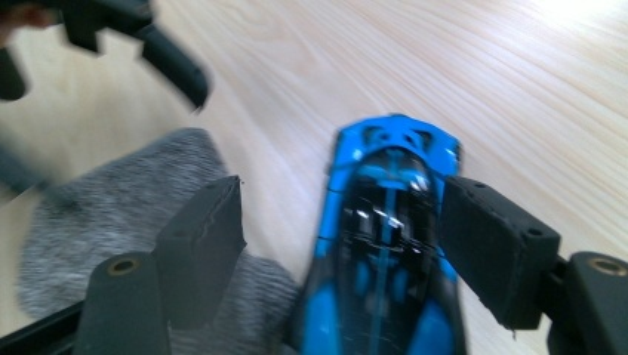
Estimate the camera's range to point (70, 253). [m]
about 0.170 m
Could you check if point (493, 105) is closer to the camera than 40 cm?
yes
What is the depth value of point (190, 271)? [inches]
about 2.4 in
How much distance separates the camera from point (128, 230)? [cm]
about 17.1 cm
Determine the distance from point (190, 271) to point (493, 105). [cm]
about 21.0 cm
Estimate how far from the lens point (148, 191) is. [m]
about 0.181 m
